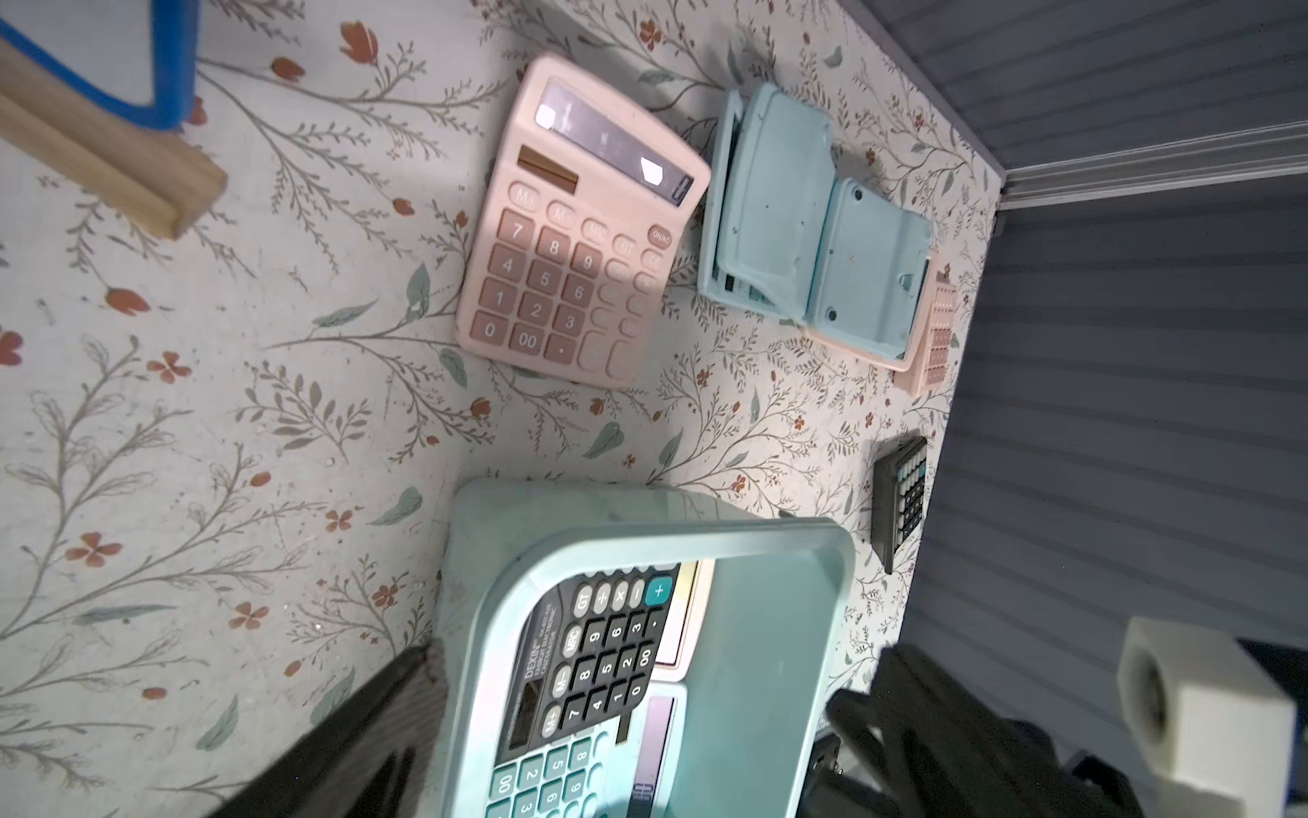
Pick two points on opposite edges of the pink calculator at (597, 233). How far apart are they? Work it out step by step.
Physical span ≈ 11.6 cm
Opposite edges: (487, 193), (672, 261)
Span in the image = sqrt((672 - 487)^2 + (261 - 193)^2) = 197 px
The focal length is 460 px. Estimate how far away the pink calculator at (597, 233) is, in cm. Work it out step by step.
Depth = focal length * physical span / span in the image = 460 * 11.6 / 197 = 27.1 cm
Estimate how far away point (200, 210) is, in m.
0.13
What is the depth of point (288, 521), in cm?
22.5
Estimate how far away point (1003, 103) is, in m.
0.52
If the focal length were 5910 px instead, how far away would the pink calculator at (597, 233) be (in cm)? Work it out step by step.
Depth = focal length * physical span / span in the image = 5910 * 11.6 / 197 = 348.0 cm
